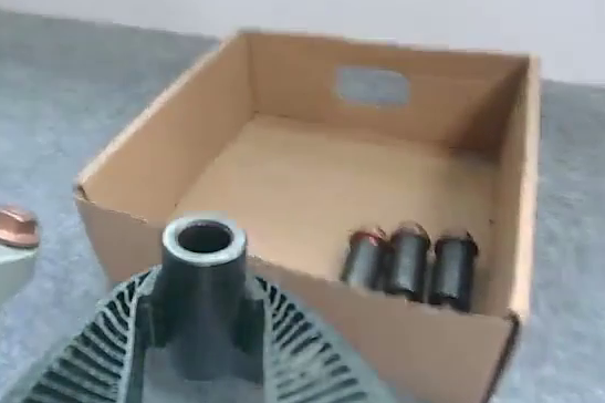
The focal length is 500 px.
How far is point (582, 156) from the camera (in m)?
0.33
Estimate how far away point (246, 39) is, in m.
0.35
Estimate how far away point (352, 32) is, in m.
0.45
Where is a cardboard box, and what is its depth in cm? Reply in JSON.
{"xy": [252, 137], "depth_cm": 37.3}
